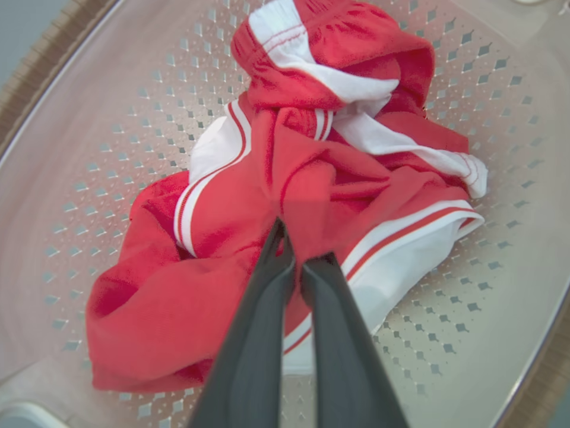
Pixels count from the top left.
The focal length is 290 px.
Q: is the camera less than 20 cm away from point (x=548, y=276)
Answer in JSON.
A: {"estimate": true}
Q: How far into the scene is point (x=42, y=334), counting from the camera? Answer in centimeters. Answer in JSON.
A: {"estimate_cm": 13.1}
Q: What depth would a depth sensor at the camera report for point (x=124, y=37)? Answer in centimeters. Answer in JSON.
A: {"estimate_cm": 12.8}
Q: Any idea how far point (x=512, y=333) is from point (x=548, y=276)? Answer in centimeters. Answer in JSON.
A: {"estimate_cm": 3.2}
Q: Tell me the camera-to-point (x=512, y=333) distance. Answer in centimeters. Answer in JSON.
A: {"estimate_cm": 13.2}
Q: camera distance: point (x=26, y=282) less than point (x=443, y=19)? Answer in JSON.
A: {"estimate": true}
